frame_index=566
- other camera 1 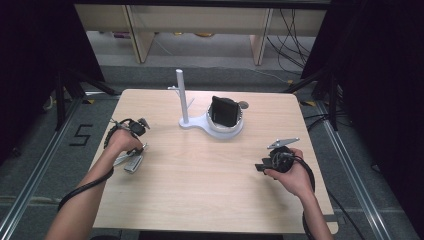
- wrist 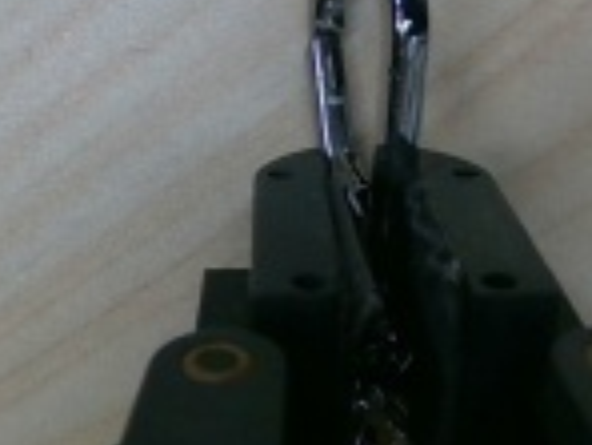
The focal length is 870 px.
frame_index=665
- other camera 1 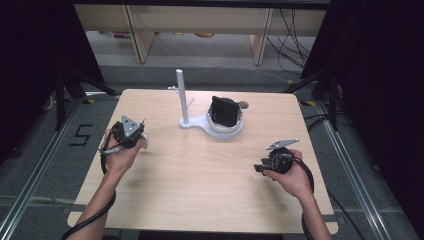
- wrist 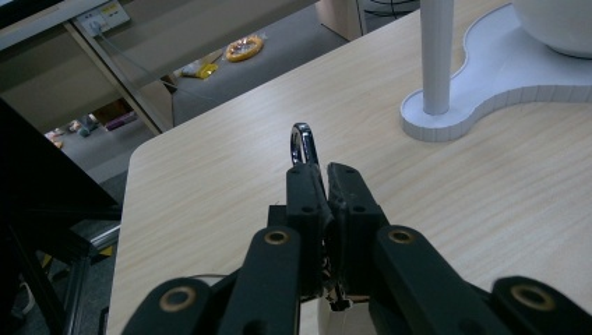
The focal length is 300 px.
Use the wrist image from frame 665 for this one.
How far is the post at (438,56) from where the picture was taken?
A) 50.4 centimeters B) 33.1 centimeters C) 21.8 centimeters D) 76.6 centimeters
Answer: C)
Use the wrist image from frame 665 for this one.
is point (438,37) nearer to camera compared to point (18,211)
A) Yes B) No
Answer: A)
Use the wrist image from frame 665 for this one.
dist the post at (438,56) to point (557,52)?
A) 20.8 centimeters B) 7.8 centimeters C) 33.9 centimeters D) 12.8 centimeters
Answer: D)
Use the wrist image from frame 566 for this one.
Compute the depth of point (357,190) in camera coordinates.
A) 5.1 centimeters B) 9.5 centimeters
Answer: B)
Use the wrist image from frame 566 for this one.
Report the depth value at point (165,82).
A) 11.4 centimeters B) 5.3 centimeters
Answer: A)
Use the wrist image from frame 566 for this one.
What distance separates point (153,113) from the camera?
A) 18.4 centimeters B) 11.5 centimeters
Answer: B)
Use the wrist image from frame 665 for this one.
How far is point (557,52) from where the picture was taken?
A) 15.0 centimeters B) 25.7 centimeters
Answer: B)
